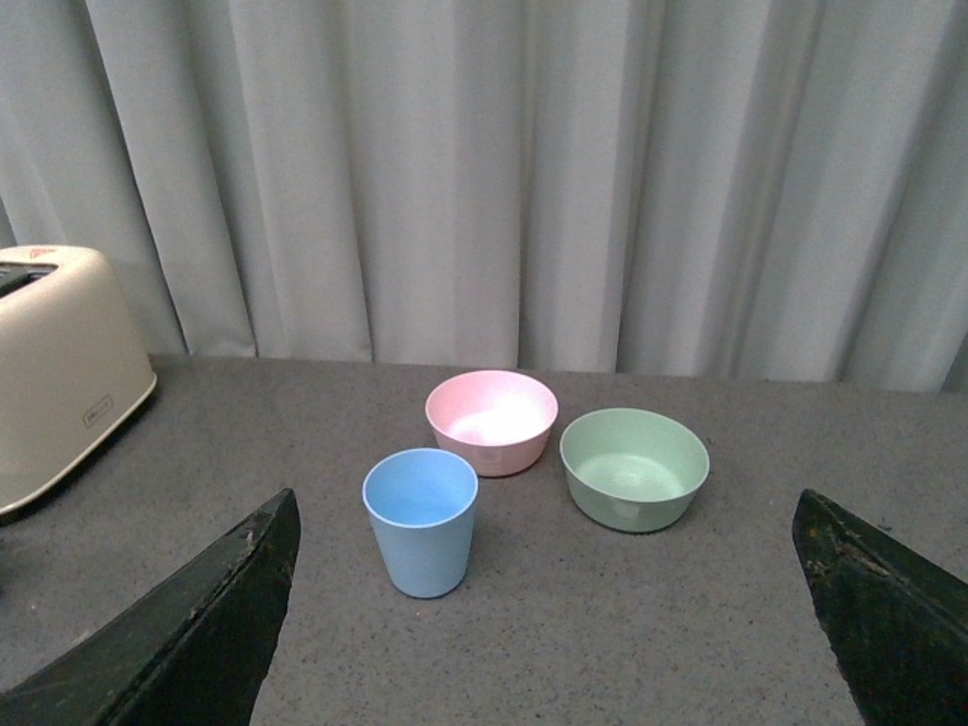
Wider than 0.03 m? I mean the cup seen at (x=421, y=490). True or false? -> true
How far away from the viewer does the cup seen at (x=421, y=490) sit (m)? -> 0.450 m
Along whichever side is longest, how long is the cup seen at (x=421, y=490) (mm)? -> 102 mm
